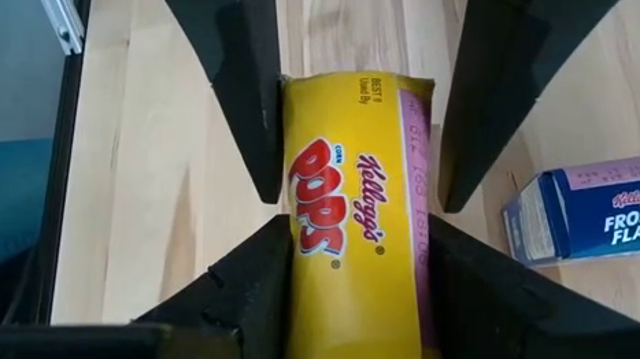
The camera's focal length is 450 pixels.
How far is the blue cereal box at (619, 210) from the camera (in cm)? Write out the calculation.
Physical size ≈ 3.9 cm
Endpoints: (614, 162), (625, 252)
Size in the image = sqrt((625 - 614)^2 + (252 - 162)^2) = 91 px
Distance = focal length * physical size / size in the image = 450 * 3.9 / 91 = 19.3 cm
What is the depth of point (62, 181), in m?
0.411
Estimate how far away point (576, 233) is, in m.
0.191
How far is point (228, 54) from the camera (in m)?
0.089
